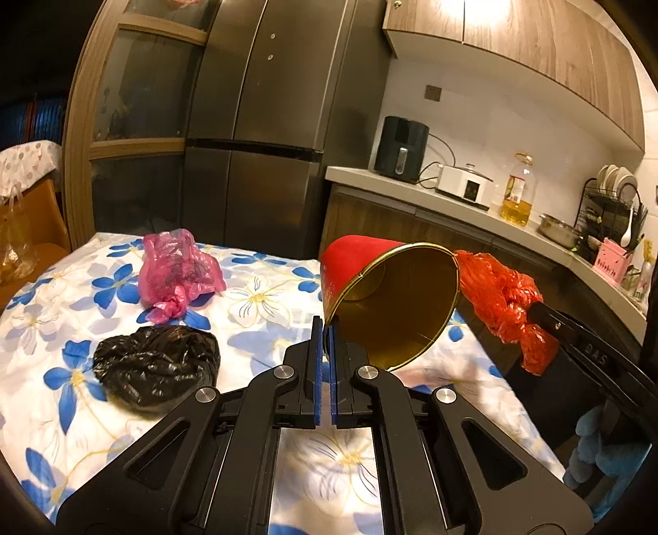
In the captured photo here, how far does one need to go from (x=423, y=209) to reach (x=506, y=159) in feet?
2.546

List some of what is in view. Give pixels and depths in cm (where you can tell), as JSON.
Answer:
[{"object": "pink bag", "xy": [177, 272], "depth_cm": 24.6}, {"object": "black bag", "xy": [156, 366], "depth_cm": 14.1}, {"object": "dark fridge", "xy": [263, 124], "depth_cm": 78.0}, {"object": "red paper cup", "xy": [391, 301], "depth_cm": 16.9}, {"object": "table", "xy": [62, 342]}]

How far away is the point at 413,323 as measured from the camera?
5.81 inches

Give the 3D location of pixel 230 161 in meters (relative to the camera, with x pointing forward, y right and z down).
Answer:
(0.886, -0.377, -0.397)

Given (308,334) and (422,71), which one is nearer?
(308,334)

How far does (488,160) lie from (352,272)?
139.6cm

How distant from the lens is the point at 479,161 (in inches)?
42.64

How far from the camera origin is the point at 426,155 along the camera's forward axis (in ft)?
3.898

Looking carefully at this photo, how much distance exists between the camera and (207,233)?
1.065 metres

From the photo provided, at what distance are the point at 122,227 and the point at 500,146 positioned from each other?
1.956 meters

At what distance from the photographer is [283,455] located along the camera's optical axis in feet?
0.477

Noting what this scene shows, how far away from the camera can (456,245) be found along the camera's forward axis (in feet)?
2.566

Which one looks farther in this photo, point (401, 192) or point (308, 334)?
point (401, 192)

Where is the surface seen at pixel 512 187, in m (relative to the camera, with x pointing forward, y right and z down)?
(0.894, 0.869, -0.347)

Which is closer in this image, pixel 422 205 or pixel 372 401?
pixel 372 401

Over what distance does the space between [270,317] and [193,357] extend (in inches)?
5.37

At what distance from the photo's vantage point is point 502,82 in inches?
32.54

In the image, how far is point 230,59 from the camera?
73.5 centimetres
